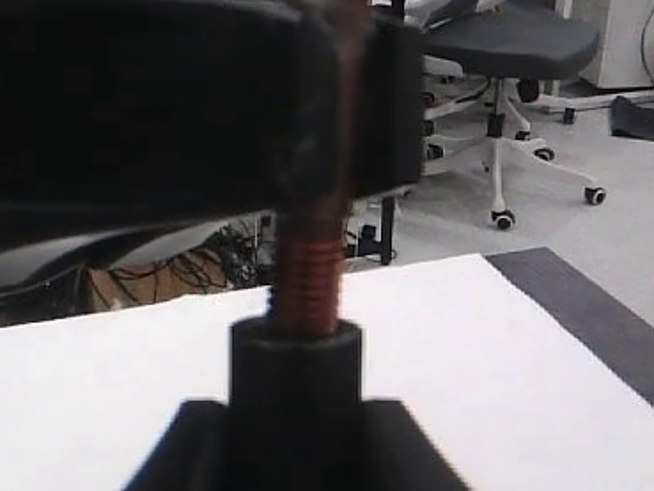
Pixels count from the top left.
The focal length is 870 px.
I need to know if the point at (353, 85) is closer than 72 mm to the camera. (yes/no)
no

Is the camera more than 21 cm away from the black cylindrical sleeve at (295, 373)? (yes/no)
no

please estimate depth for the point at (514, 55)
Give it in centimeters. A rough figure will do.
239 cm

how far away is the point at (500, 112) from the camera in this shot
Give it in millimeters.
2773 mm

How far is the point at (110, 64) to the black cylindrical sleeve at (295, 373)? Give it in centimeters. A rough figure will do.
5 cm

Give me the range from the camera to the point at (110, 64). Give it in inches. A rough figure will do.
5 in

